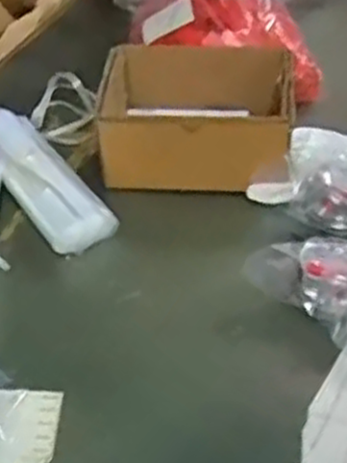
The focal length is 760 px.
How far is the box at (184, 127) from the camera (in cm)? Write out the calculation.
Edge pixels: (96, 118), (294, 118)
Physical size ≈ 21.7 cm
Apparent size = 294 − 96 = 198 px
Distance from the camera = focal length × physical size ÷ apparent size = 760 × 21.7 ÷ 198 = 83.3 cm
